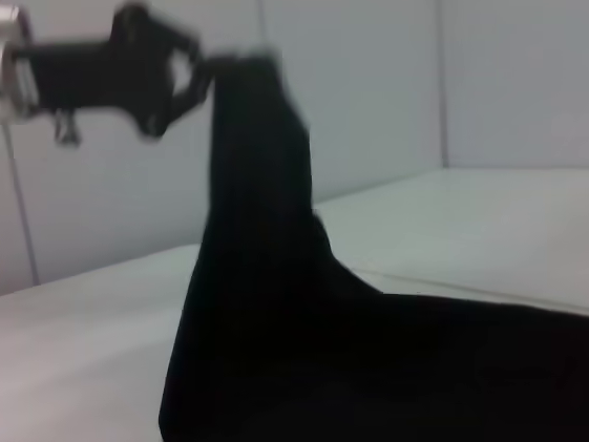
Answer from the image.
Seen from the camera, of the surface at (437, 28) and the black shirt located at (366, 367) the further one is the surface at (437, 28).
